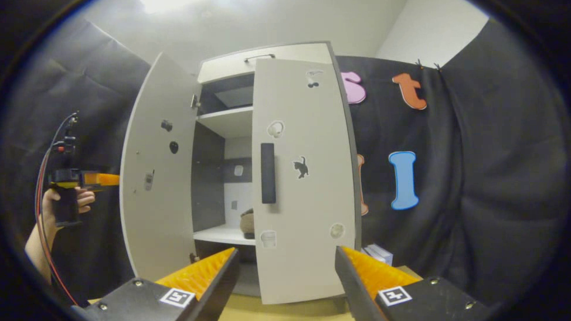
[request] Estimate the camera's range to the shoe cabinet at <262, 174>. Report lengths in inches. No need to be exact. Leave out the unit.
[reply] 16
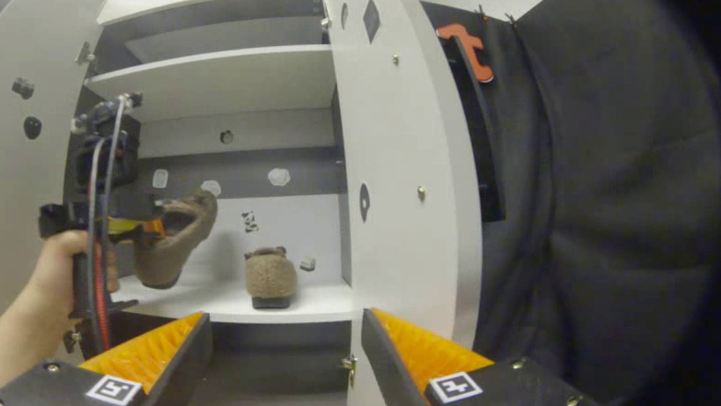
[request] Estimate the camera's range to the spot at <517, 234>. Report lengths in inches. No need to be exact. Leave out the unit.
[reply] 34
